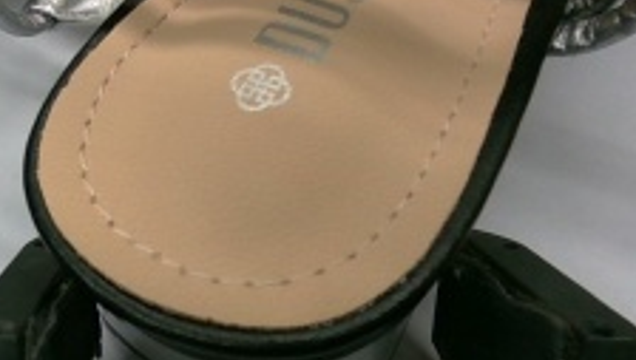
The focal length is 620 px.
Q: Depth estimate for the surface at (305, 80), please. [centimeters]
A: 7.9 cm
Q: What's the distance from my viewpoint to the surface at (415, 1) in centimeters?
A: 9.4 cm
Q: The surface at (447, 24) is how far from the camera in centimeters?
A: 9.0 cm
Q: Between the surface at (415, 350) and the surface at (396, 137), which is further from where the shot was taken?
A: the surface at (415, 350)
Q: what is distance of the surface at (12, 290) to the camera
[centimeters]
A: 6.6 cm
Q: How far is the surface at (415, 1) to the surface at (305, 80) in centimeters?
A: 2.5 cm
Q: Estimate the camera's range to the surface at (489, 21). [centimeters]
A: 8.5 cm
